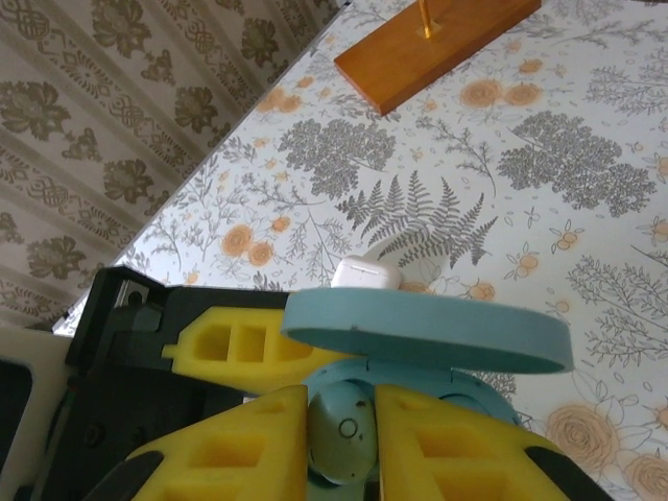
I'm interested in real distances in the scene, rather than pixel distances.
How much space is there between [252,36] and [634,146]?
513mm

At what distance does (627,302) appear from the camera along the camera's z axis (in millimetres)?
286

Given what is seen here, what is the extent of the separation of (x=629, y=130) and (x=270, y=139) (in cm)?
38.0

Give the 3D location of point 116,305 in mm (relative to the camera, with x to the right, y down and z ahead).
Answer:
(-74, 19, 136)

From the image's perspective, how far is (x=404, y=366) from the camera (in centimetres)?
10.0

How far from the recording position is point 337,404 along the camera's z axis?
0.087 meters

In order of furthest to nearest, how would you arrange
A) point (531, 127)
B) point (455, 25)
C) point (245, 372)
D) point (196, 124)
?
point (196, 124) → point (455, 25) → point (531, 127) → point (245, 372)

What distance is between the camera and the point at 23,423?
4.40 inches

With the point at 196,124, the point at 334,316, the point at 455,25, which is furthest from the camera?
the point at 196,124

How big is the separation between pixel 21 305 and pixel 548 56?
71.2 centimetres

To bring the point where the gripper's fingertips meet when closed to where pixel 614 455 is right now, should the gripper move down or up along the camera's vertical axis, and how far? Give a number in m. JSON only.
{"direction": "down", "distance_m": 0.092}

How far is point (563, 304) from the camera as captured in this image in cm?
30.2

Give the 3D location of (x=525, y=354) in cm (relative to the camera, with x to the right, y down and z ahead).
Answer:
(3.3, 1.8, 7.1)

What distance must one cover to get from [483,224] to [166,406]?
0.297 metres

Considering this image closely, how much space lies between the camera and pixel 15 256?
51.5cm

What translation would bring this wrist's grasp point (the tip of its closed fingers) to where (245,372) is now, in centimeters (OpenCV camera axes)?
(-2.6, -0.2, 1.8)

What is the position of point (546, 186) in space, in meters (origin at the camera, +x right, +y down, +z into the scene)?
(0.181, -0.055, 0.349)

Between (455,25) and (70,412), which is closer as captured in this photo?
(70,412)

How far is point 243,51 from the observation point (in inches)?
23.71

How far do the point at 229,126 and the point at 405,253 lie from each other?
0.409 metres

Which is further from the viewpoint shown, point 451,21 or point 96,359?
point 451,21

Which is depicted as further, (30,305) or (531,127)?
(30,305)

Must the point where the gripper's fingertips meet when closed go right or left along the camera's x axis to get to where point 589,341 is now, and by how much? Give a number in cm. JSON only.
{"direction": "right", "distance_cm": 17.6}

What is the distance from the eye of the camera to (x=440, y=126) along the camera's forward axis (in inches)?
16.68

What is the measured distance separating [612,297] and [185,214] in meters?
0.458

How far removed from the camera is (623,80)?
1.206 ft

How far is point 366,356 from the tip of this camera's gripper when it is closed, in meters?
0.013
